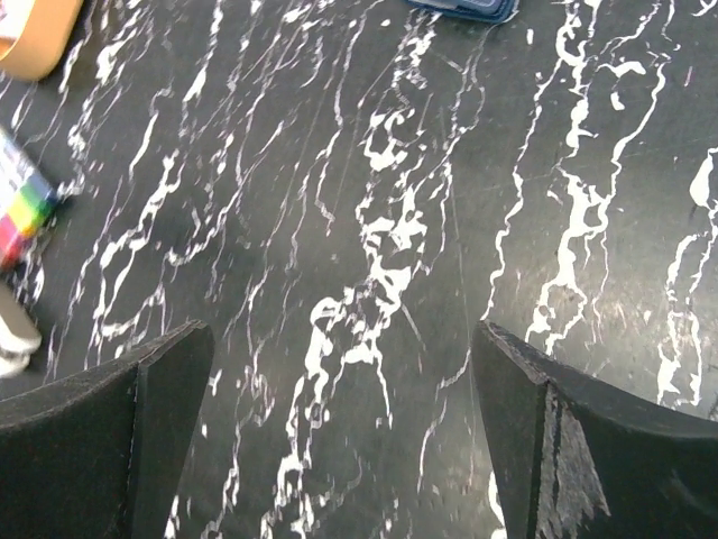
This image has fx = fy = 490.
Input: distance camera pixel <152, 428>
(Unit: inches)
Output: Around 4.1 in
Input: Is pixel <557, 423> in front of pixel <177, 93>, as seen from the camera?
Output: Yes
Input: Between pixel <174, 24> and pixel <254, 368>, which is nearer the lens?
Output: Pixel <254, 368>
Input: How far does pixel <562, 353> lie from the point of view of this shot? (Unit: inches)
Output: Around 10.3 in
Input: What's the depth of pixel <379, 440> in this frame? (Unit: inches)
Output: Around 11.5 in
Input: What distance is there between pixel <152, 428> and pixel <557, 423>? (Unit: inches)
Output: Around 3.3 in
